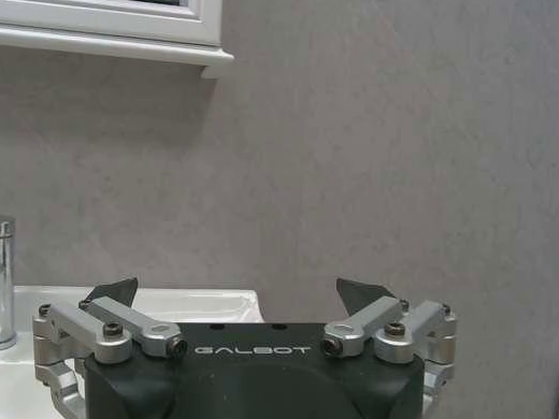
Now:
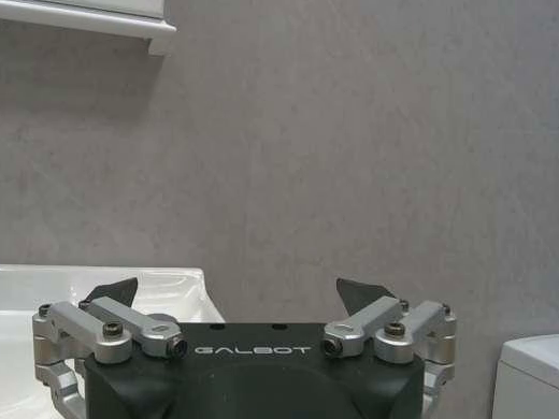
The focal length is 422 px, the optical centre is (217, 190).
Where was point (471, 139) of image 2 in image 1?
[533, 154]
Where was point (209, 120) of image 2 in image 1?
[261, 142]
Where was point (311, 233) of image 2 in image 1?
[364, 254]
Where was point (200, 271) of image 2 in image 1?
[253, 293]
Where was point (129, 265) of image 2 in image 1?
[183, 287]
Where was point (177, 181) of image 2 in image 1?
[230, 203]
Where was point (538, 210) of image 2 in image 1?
out of view
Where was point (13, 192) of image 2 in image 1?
[73, 217]
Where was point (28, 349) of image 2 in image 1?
hidden
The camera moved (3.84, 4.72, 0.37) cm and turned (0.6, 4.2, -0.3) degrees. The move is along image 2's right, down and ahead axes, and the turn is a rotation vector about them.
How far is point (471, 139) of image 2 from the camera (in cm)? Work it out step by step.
Match in image 1: (533, 154)
Lens distortion: small
Without the rotation = (533, 154) rotated by (-0.6, -4.2, 0.3) degrees = (487, 162)
Disparity in y = 162 − 139 = 23 px
Pixels from centre = 162 − 190 = -28 px
Depth = (focal length × move down − pixels from centre × move ahead) / disparity = (422 × 4.72 − (-28) × 0.37) / 23 = (1991.84 − (-10.36)) / 23 = 2002.2 / 23 = 87.1 cm
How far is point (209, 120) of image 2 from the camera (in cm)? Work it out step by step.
Match in image 1: (261, 142)
Lens distortion: small
Without the rotation = (261, 142) rotated by (-0.6, -4.2, 0.3) degrees = (230, 147)
Disparity in y = 147 − 120 = 27 px
Pixels from centre = 147 − 190 = -43 px
Depth = (focal length × move down − pixels from centre × move ahead) / disparity = (422 × 4.72 − (-43) × 0.37) / 27 = (1991.84 − (-15.91)) / 27 = 2007.75 / 27 = 74.4 cm
